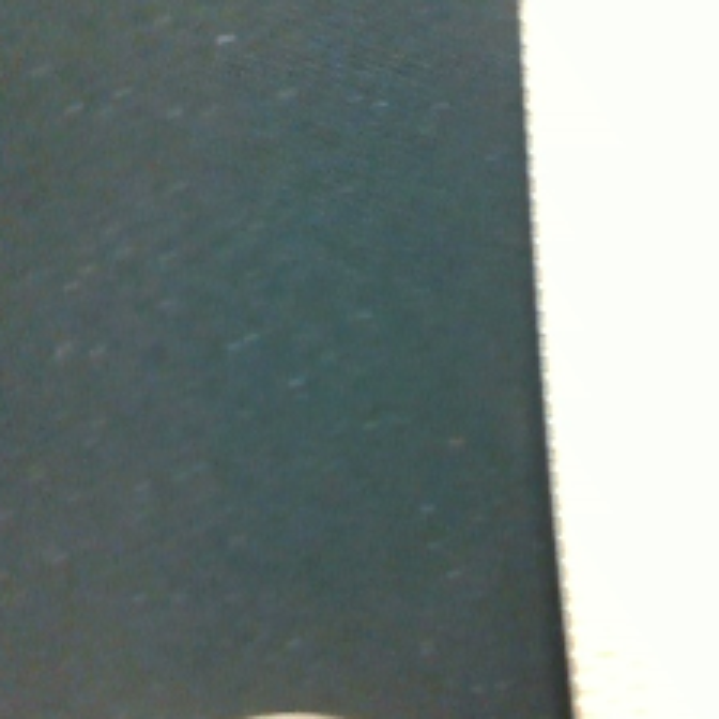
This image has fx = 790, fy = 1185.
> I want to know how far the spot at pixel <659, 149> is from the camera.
Roughly 14.2cm.
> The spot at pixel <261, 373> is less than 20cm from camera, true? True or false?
True.
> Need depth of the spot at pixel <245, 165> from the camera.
Roughly 14.0cm.
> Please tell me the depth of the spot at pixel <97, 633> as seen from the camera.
Roughly 13.8cm.
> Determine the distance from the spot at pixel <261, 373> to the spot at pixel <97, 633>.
Roughly 4.1cm.
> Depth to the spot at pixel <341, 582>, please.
Roughly 14.0cm.
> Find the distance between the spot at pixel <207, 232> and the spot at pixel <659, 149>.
Roughly 8.1cm.
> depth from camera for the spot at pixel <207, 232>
Roughly 14.0cm.
